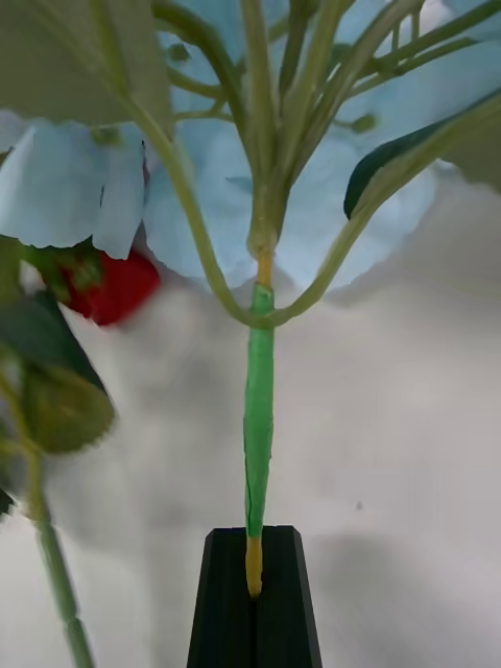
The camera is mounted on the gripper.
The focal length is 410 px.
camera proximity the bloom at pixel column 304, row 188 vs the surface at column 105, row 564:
The bloom at pixel column 304, row 188.
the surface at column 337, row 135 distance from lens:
5 inches.
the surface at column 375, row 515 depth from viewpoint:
5 inches.
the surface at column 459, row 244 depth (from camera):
4 inches.
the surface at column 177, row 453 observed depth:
6 inches.
